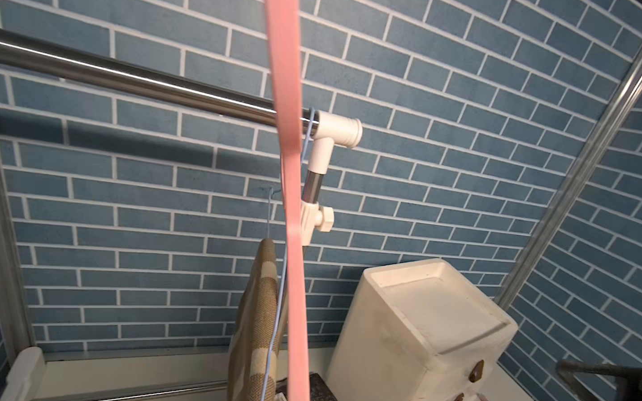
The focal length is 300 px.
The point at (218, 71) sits 19.0 inches from the camera.
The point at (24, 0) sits 15.0 inches from the camera.
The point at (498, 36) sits 24.5 inches from the camera.
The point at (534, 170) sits 31.3 inches from the camera.
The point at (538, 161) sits 31.0 inches from the camera.
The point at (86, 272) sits 20.1 inches from the camera.
